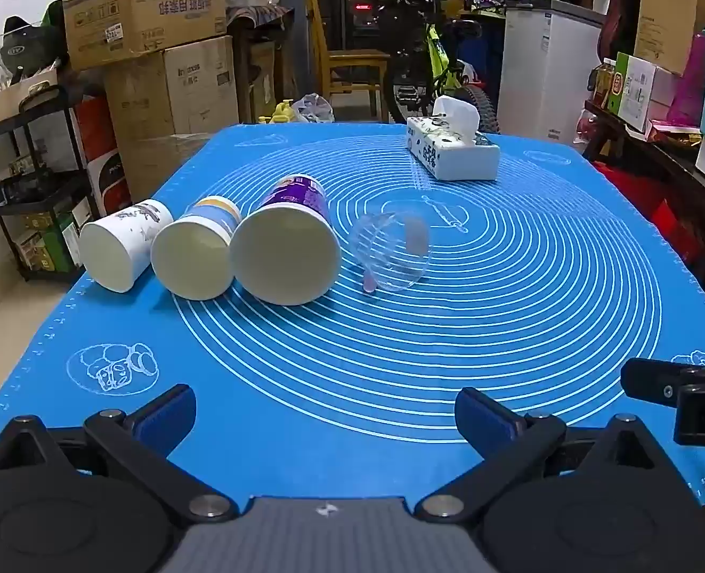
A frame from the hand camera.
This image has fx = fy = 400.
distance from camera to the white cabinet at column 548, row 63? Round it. approx. 123cm
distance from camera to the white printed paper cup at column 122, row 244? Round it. approx. 29cm
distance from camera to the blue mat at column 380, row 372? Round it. approx. 26cm
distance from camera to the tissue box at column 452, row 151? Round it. approx. 47cm
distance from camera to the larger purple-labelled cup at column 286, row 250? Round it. approx. 28cm
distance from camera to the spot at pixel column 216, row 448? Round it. approx. 21cm
